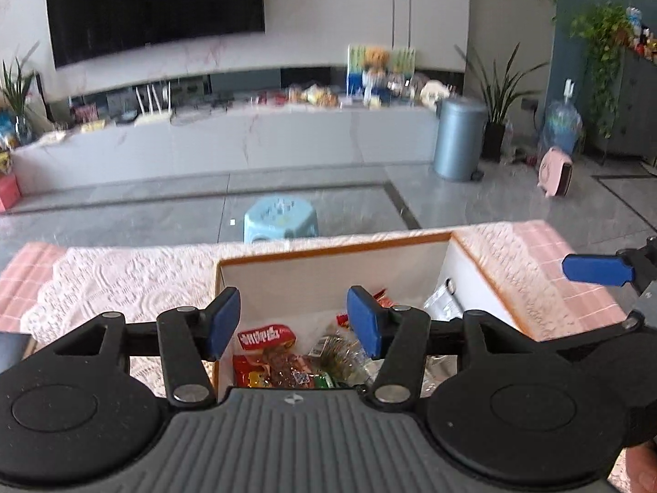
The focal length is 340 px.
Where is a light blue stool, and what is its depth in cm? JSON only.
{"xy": [281, 218], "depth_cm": 113.9}
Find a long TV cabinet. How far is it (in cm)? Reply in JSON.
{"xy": [223, 140], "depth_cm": 167.9}
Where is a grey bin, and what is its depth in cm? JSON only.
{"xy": [459, 138], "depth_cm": 153.0}
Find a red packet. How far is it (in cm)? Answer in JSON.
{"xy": [267, 338], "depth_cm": 39.7}
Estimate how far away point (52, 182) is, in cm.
167.2
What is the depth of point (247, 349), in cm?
37.8
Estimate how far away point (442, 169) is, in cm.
167.1
